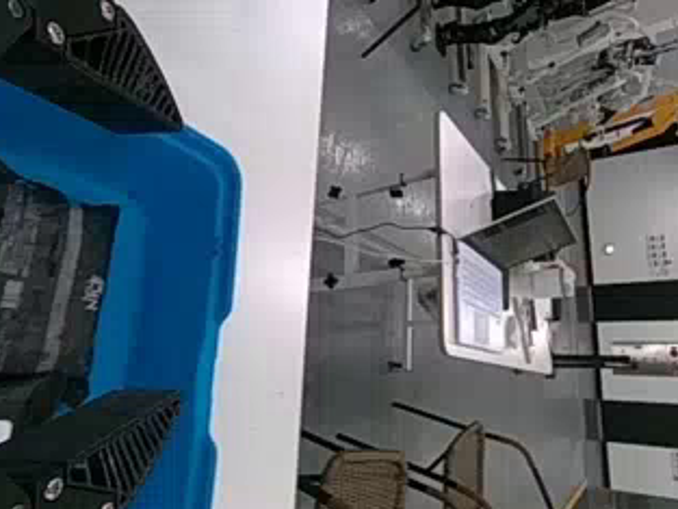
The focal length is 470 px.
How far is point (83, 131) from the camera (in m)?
0.283
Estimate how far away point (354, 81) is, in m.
2.251
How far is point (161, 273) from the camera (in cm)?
34.8
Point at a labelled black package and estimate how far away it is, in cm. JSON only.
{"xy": [35, 237], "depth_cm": 26.0}
